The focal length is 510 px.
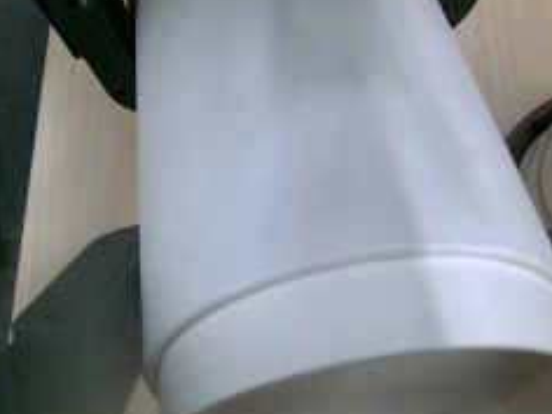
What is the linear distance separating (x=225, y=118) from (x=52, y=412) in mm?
46

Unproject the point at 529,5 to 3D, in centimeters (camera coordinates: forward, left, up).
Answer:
(25.3, -12.6, 10.0)

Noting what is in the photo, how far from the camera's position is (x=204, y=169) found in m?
0.07

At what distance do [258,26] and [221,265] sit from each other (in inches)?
1.41

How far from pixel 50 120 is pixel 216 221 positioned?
206 mm

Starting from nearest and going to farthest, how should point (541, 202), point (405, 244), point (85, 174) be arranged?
point (405, 244)
point (541, 202)
point (85, 174)

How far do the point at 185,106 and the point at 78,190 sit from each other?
17.6 cm

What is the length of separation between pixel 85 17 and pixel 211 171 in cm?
6.1

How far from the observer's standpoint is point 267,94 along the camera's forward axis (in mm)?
70

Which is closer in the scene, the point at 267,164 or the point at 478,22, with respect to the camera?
the point at 267,164

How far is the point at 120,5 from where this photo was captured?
4.58 inches

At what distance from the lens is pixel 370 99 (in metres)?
0.07

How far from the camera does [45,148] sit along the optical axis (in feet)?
0.78

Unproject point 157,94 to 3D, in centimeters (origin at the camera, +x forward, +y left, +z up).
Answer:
(8.2, 1.9, 1.8)

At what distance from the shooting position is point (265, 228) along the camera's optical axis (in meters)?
0.06

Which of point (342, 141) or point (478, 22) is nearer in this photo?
point (342, 141)

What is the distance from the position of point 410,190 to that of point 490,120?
0.082ft

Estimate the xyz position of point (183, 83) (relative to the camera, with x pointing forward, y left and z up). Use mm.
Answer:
(78, 14, 19)

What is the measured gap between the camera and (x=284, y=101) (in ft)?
0.23

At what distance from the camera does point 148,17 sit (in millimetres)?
94

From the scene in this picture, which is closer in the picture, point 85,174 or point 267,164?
point 267,164

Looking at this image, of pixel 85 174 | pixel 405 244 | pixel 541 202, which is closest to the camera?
pixel 405 244

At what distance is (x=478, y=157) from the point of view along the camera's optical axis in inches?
2.77
